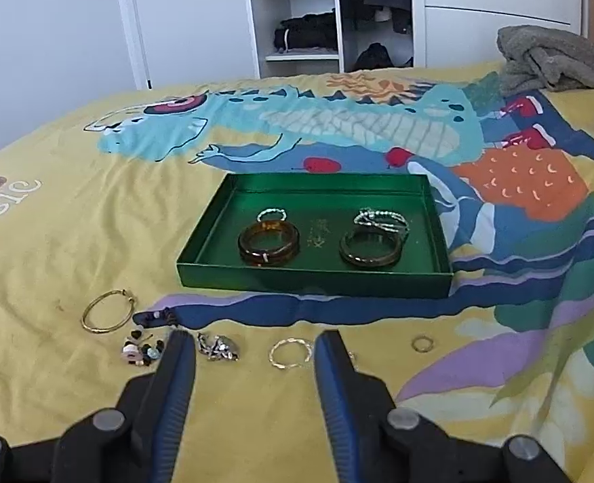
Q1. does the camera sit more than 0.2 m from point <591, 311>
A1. yes

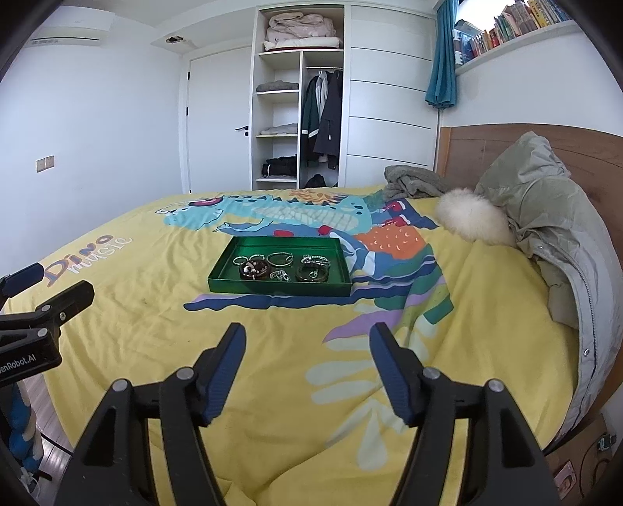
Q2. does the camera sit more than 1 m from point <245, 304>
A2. no

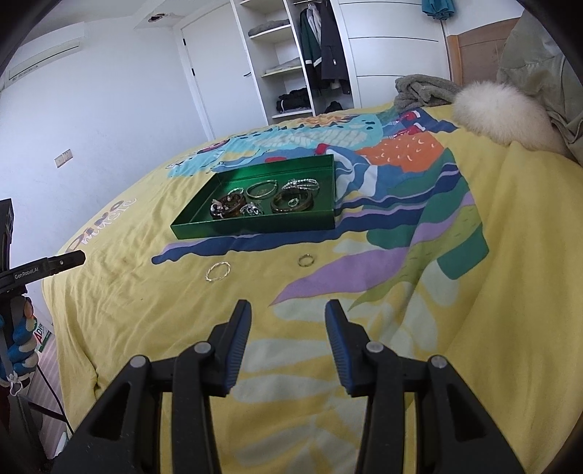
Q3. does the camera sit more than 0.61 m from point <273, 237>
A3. no

